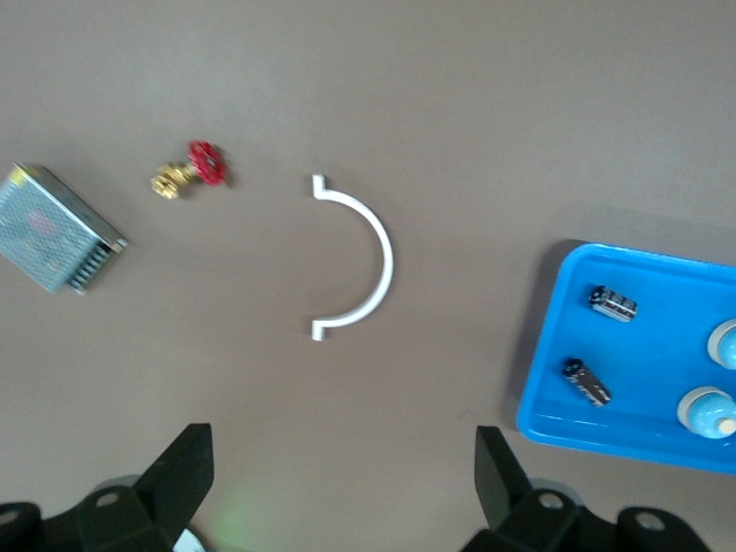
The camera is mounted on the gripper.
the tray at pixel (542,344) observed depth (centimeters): 53.3
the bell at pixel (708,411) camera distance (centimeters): 54.1
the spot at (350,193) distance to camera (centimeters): 52.7
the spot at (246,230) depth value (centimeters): 54.1
